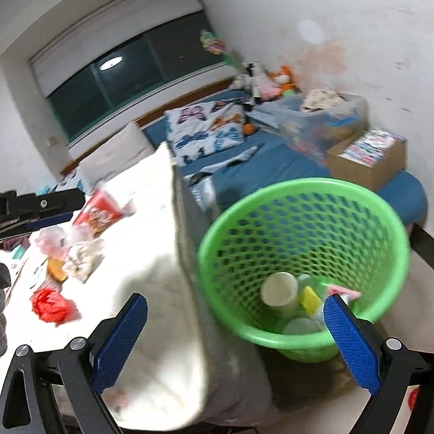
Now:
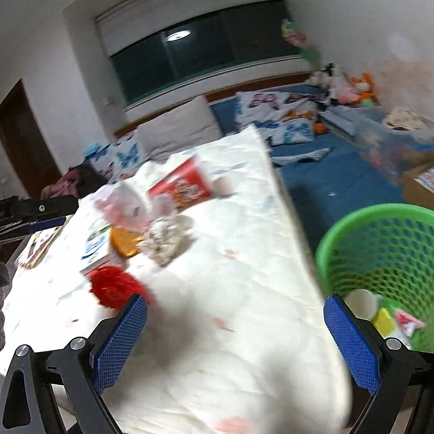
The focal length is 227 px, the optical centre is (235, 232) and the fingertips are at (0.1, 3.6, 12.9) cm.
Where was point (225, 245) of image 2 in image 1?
[125, 256]
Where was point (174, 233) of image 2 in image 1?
[87, 253]
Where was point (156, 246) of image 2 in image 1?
[75, 266]
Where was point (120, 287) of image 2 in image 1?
[51, 304]
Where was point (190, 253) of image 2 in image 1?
[102, 268]
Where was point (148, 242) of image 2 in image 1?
[69, 264]
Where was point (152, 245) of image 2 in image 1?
[71, 266]
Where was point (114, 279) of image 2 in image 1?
[46, 298]
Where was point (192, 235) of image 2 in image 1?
[103, 253]
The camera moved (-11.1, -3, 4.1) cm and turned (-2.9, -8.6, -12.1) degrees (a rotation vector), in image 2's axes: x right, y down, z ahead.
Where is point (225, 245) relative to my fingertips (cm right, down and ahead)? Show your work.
In image 1: (125, 256)
Lens distortion: too large to triangulate
Depth by eye ≈ 30.4 cm
Right of the camera = (x - centre x) * depth / focal length = (225 - 235) * 30.4 / 227 = -1.3 cm
Down from the camera = (y - centre y) * depth / focal length = (245 - 232) * 30.4 / 227 = 1.7 cm
Offset = (right, down, depth) - fingertips = (-1.3, 1.7, 30.4) - (0.1, 3.6, 12.9) = (-1.4, -1.9, 17.5) cm
Between the fingers? no
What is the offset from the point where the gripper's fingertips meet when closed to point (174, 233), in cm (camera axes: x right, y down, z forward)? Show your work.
In image 1: (87, 253)
Lens distortion: too large to triangulate
Depth by eye ≈ 30.6 cm
Right of the camera ≈ -8.4 cm
Down from the camera ≈ 0.1 cm
Offset = (right, down, depth) - fingertips = (-8.4, 0.1, 30.6) - (0.1, 3.6, 12.9) = (-8.5, -3.5, 17.7) cm
Between the fingers? no
